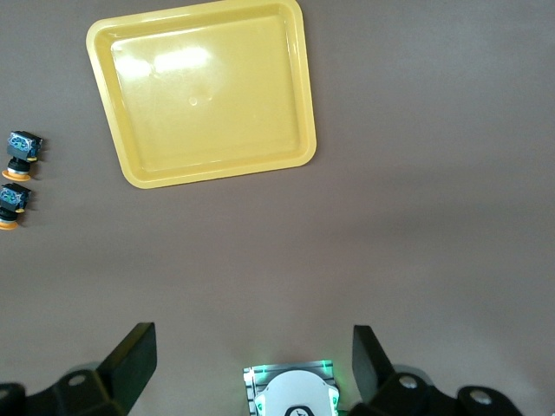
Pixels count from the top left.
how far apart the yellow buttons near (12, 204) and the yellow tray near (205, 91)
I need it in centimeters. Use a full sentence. The vector from the yellow buttons near (12, 204) to the yellow tray near (205, 91) has a length of 39.5 cm.
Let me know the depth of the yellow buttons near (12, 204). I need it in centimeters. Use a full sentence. In this image, the depth of the yellow buttons near (12, 204) is roughly 58.5 cm.
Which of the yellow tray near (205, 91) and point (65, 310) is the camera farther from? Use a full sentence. Of the yellow tray near (205, 91) and point (65, 310), the more distant from the viewpoint is point (65, 310).
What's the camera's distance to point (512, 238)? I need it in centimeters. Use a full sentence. Looking through the camera, point (512, 238) is about 65.7 cm away.
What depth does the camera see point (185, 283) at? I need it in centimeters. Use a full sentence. From the viewpoint of this photo, point (185, 283) is 66.9 cm away.
